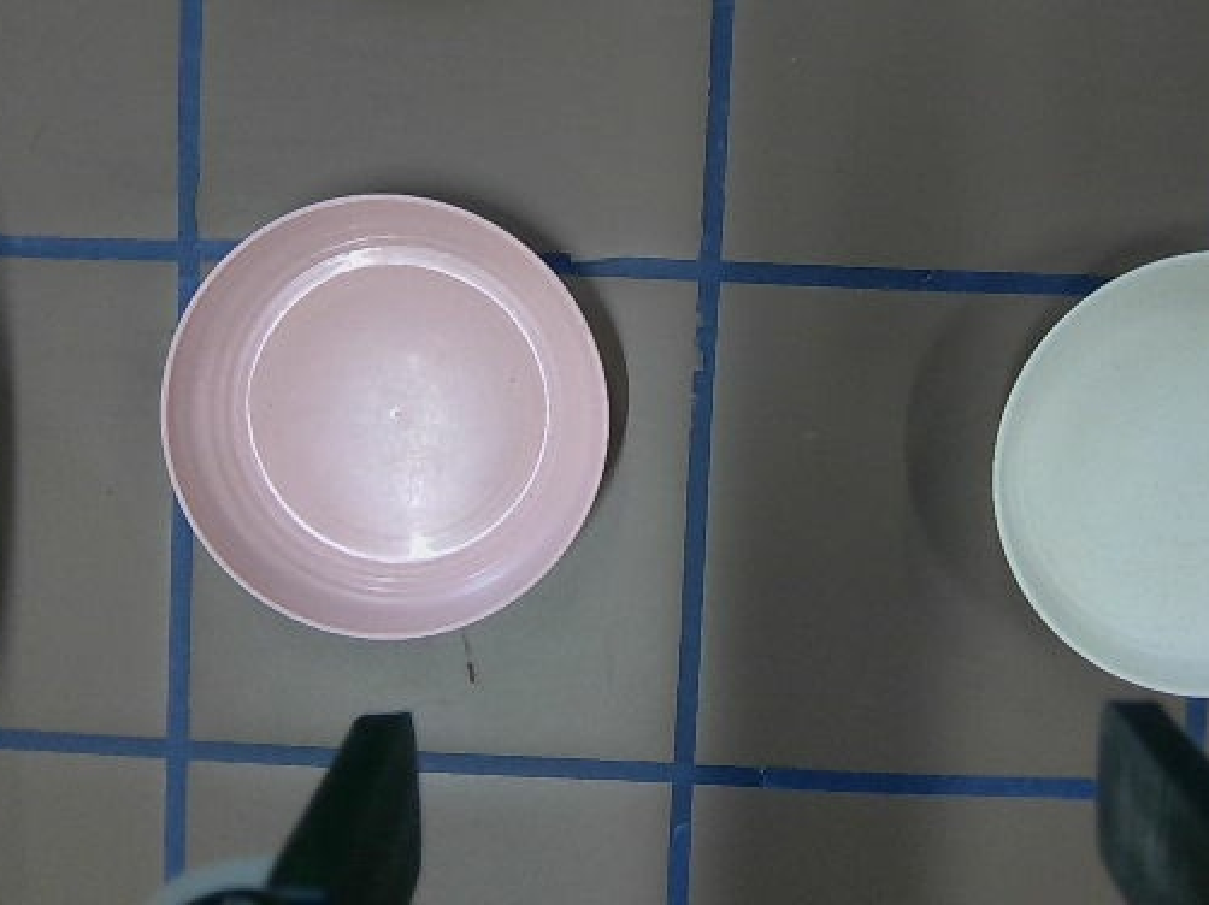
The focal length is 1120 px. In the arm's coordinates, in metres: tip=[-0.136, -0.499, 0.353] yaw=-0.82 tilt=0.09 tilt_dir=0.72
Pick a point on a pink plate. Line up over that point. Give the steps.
Pink plate: at (386, 415)
Spot straight below the gripper: (696, 439)
Gap right in the picture ≈ -0.145 m
Gap up in the picture ≈ 0.015 m
Picture right, in the arm's axes = (cos(yaw), sin(yaw)) = (cos(-0.82), sin(-0.82)) = (0.682, -0.731)
Picture up, in the arm's axes = (-sin(yaw), cos(yaw)) = (0.731, 0.682)
Move = gap right × picture right + gap up × picture up = -0.145 × (0.682, -0.731) + 0.015 × (0.731, 0.682) = (-0.088, 0.116) m
Goal = tip + move = (-0.136, -0.499) + (-0.088, 0.116) = (-0.224, -0.383) m
Distance to move = √((-0.088)² + 0.116²) = 0.146 m
Lined up already (within 0.02 m)? 0.146 ≥ 0.02, so no
